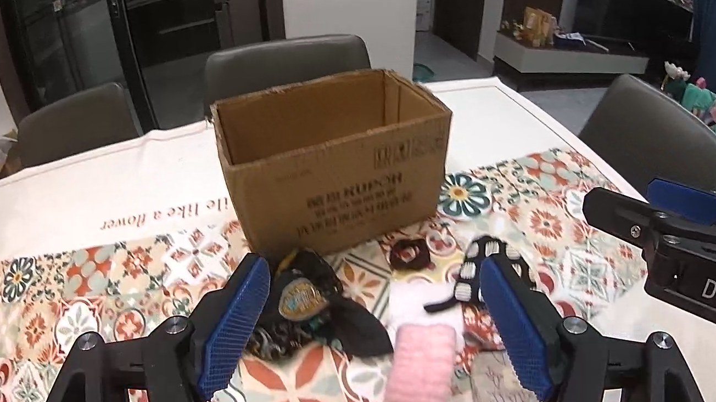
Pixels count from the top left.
(1) Please compute the straight-line distance between the dark patterned cloth at pixel <307, 307> and the brown scrunchie at pixel <409, 255>.
[A] 2.7in
[B] 0.6in
[C] 5.8in
[D] 1.3in
Solution: C
(2) Tell me if the brown scrunchie at pixel <409, 255> would slide into a 2.6in opening without touching the sides.
[A] No
[B] Yes
Solution: B
(3) Please report the distance between the lens and the cardboard box at pixel <335, 170>.
[A] 12.1in
[B] 6.2in
Solution: A
(4) closer one? the pink fluffy roll at pixel <423, 373> / the brown scrunchie at pixel <409, 255>
[A] the pink fluffy roll
[B] the brown scrunchie
Solution: A
